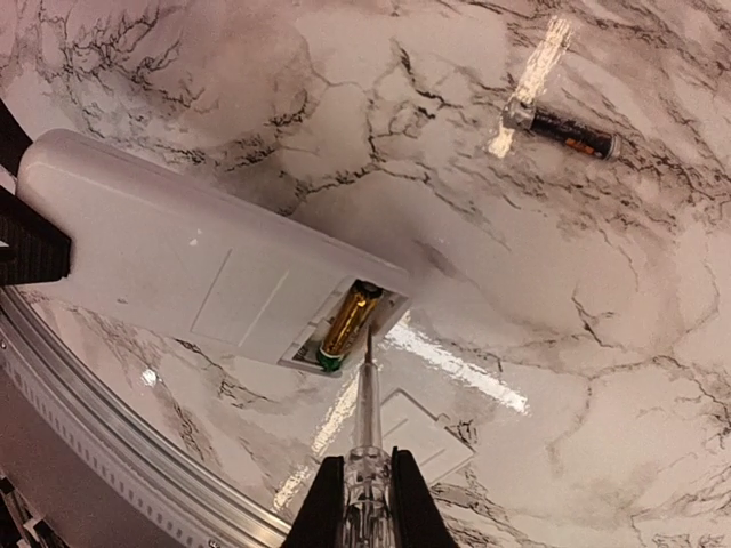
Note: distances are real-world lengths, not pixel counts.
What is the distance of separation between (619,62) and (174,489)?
13.82 inches

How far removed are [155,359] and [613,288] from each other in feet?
0.755

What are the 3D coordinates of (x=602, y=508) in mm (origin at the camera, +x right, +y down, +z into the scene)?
(126, 121, 149)

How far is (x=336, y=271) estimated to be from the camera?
0.366ft

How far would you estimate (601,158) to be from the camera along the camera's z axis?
4.43 inches

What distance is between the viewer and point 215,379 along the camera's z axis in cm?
19.2

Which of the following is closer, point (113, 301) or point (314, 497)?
point (314, 497)

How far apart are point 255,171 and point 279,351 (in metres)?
0.075

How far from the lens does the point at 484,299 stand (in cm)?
14.3

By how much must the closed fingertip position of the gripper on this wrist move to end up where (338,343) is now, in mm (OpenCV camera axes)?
(-8, -26, 41)

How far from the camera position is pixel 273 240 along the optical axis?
0.099m

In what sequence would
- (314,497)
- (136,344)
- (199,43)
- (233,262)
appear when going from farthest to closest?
(136,344) > (199,43) > (233,262) > (314,497)

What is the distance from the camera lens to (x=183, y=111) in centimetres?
16.0

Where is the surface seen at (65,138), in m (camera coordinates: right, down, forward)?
(-0.074, -0.034, 0.078)

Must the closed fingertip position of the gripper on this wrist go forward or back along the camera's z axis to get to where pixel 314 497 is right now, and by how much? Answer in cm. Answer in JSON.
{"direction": "back", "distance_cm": 2.3}

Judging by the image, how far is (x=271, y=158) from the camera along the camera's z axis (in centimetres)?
15.3

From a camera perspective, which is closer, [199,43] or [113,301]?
[113,301]

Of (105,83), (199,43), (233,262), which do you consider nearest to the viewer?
(233,262)

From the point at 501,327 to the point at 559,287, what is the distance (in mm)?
27

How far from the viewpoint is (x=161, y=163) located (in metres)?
0.170

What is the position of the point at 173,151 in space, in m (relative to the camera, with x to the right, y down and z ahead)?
(-0.087, -0.057, 0.166)

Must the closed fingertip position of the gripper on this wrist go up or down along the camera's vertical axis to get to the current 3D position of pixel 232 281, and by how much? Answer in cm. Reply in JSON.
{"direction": "up", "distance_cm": 4.8}

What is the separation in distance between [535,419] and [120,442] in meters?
0.279

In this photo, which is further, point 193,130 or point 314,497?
point 193,130

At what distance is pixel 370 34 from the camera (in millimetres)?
130

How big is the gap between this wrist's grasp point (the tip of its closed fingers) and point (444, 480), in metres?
0.097

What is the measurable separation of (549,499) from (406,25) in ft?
0.719
